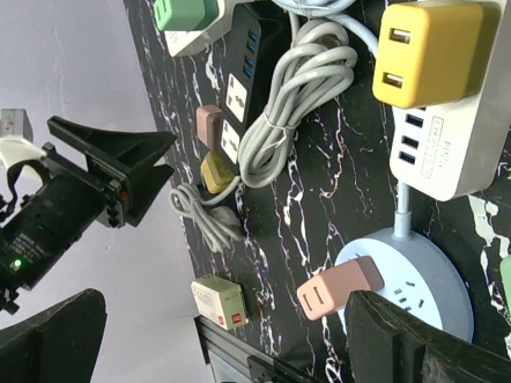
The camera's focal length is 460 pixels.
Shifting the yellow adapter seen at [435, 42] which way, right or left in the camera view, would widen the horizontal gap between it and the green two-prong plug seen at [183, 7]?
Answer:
right
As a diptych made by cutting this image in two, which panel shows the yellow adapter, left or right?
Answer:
right
